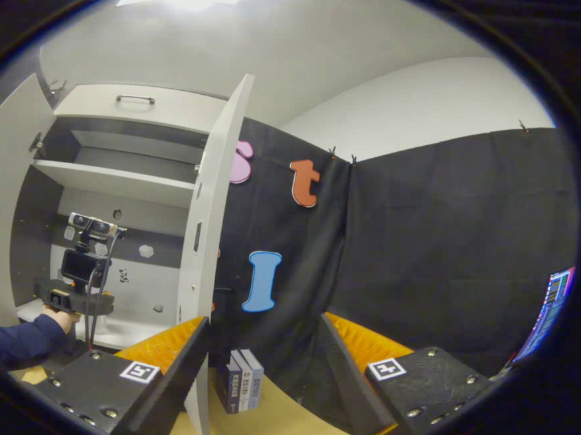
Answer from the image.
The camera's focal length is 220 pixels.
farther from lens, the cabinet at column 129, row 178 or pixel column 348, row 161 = pixel column 348, row 161
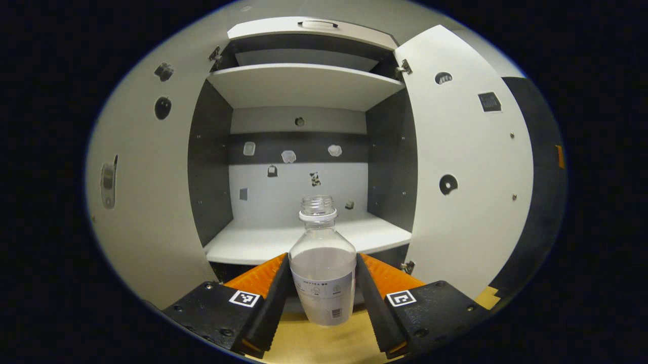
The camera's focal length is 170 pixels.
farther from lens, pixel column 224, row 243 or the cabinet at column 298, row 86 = cabinet at column 298, row 86
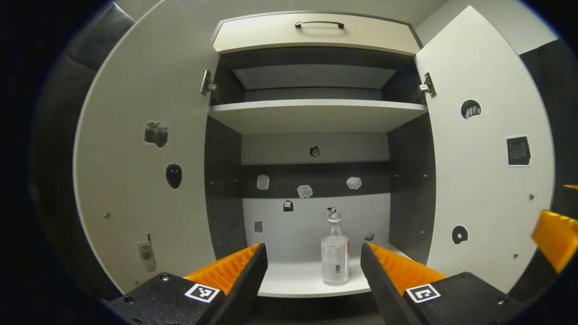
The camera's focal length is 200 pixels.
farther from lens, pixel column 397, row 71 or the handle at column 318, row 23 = pixel column 397, row 71
